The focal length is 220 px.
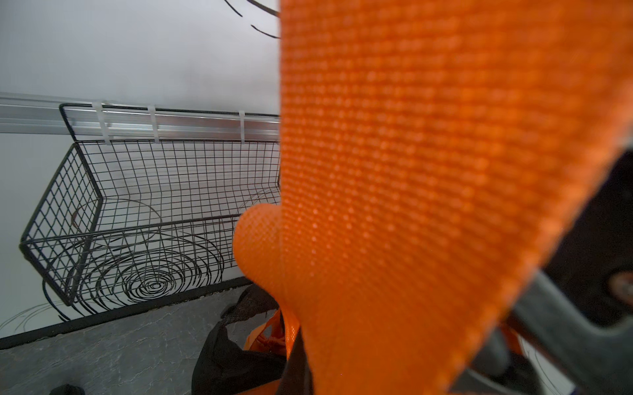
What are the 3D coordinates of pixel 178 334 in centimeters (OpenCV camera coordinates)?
(-29.0, 27.0, 47.2)

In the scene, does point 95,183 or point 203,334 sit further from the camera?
point 203,334

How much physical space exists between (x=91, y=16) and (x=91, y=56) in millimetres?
37

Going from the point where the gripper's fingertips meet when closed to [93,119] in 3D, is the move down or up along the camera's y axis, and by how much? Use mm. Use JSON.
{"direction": "up", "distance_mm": 136}

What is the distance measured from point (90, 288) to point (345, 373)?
0.601 m

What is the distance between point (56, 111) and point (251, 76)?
0.718 ft

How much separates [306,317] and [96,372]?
1.896 ft

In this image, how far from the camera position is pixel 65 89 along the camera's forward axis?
255 mm

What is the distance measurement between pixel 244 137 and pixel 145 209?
0.229 metres

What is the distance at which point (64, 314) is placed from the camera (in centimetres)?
44.8

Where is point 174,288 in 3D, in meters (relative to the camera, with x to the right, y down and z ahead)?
(-0.344, 0.205, 0.542)

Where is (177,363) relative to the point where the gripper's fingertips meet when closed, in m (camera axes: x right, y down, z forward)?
(-0.272, 0.254, 0.341)

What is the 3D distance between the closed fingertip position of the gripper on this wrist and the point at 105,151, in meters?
0.343

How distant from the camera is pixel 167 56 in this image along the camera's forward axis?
0.894 feet

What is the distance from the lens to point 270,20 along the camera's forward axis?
0.291m

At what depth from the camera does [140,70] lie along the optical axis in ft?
0.890

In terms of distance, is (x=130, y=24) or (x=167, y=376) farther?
(x=167, y=376)

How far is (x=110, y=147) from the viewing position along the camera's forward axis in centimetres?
28.1

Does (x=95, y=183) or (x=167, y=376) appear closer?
(x=95, y=183)

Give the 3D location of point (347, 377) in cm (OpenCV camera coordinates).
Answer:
(0.9, 4.6, 6.1)

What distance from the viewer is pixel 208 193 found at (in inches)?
16.60

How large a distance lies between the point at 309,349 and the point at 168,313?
574 millimetres

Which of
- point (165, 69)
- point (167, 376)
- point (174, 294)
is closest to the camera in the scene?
point (165, 69)

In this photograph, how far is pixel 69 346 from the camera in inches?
16.36

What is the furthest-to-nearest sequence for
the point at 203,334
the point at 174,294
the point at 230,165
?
the point at 174,294 > the point at 203,334 > the point at 230,165

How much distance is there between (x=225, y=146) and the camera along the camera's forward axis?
35.7cm
